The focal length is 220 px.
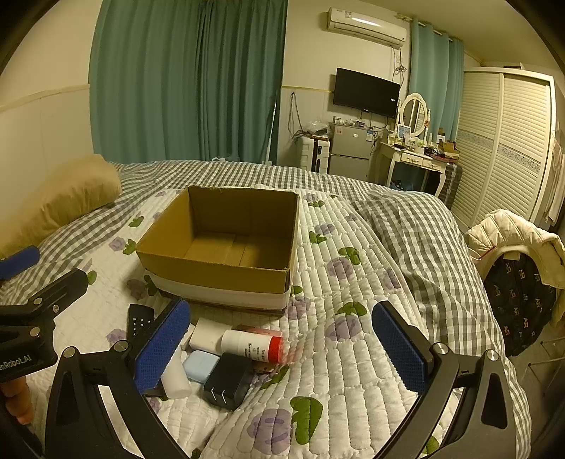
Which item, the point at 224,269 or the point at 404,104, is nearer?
the point at 224,269

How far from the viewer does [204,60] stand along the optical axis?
66.43 inches

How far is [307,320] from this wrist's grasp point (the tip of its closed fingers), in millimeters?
194

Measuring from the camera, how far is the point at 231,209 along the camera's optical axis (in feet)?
1.36

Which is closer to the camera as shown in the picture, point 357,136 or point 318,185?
point 318,185

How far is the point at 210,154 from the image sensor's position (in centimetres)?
234.8

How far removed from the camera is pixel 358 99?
186.9 cm

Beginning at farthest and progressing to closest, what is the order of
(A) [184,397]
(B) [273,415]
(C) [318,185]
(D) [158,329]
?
(C) [318,185] → (A) [184,397] → (B) [273,415] → (D) [158,329]

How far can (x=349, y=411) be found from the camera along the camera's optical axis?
0.13 meters

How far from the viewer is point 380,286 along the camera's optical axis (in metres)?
0.27

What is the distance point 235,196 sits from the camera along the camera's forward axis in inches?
15.67

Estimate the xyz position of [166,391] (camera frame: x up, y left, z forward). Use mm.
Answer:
(-173, 130, 173)

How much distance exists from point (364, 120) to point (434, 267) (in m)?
2.30

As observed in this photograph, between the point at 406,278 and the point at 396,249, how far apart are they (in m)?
0.07

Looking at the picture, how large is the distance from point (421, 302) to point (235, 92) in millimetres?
2518

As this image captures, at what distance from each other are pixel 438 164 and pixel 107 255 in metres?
2.61

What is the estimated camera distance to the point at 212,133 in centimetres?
222.0

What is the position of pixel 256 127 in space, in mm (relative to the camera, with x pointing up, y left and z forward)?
(1225, 282, 2211)

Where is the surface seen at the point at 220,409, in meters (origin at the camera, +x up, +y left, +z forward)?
(-0.204, 0.073, 0.191)

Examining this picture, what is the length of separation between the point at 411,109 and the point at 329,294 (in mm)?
2550

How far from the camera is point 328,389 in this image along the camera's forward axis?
0.16 meters

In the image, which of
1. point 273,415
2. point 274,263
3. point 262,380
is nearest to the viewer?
point 273,415

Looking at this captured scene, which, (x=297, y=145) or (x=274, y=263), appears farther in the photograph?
(x=297, y=145)

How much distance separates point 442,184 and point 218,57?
9.426 ft

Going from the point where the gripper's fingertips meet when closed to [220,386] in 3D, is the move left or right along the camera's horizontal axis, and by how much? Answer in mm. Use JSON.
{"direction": "left", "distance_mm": 67}

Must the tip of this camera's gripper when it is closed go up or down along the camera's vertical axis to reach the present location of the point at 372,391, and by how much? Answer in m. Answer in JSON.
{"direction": "down", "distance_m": 0.092}

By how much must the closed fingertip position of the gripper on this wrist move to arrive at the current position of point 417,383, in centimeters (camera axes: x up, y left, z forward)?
(-1.6, -4.8, -7.6)
